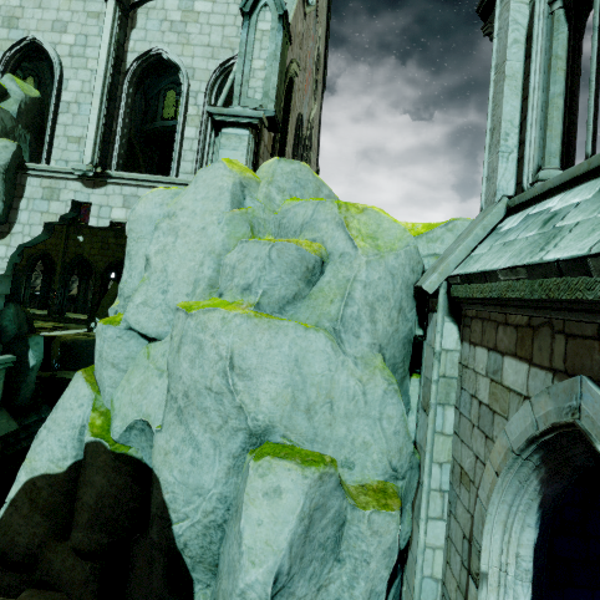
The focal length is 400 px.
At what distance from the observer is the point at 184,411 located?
19.3ft

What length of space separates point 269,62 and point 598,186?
23.8 feet

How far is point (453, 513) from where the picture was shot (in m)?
5.55

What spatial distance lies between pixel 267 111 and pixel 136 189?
6838mm

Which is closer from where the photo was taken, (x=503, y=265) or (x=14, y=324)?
(x=503, y=265)

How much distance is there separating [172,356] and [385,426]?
10.8 feet

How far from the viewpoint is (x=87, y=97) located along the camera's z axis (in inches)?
536

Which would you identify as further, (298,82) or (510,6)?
(298,82)

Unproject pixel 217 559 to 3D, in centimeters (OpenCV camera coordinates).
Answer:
(-111, 352, 589)

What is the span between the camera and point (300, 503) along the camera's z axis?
15.1 feet

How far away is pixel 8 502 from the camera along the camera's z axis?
7.82m

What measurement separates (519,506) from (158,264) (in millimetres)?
6562

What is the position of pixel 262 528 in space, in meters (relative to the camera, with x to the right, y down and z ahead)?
(-0.40, 2.46, 4.63)

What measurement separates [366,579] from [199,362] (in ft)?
11.0

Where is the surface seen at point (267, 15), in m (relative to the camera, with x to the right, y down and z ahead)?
(-0.73, -6.35, 8.37)

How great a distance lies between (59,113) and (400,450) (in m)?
15.2

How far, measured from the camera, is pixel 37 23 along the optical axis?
1370 cm

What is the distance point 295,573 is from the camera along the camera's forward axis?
15.4ft

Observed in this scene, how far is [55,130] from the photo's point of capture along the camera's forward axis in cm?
1370

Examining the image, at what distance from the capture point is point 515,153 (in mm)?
5841

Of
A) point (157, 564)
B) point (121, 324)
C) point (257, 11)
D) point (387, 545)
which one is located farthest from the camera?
point (257, 11)

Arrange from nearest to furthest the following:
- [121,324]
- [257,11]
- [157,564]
[157,564] < [121,324] < [257,11]

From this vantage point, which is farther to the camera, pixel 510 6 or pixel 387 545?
pixel 510 6
